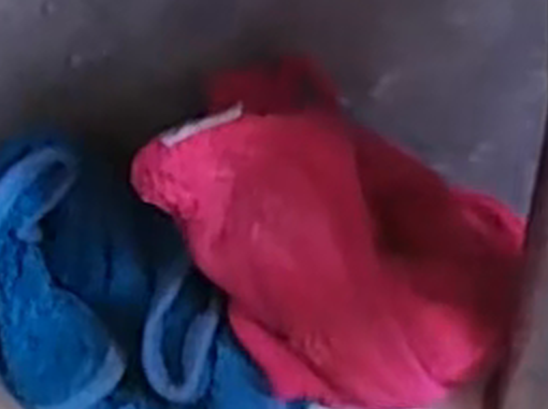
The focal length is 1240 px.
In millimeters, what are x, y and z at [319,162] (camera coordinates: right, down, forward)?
(13, -12, 355)

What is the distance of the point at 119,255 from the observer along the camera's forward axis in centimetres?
39.3

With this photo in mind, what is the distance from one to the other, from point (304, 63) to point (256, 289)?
0.073 m

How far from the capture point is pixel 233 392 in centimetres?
37.4

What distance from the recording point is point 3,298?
0.375 metres

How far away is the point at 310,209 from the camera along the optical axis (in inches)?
13.92

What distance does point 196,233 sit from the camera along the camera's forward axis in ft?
1.145

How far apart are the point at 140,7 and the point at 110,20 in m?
0.012

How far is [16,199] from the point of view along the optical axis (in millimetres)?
376

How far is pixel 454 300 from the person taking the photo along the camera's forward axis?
36.3cm

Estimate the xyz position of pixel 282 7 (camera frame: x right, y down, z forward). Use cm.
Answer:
(0.3, -5.8, 37.1)

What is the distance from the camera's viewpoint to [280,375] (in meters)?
0.370

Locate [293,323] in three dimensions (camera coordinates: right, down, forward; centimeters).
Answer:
(0.6, 3.5, 36.1)

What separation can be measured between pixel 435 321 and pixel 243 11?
0.353ft

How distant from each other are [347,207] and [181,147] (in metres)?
0.051

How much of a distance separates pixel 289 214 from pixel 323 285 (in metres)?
0.023

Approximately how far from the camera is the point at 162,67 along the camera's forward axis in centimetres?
39.3
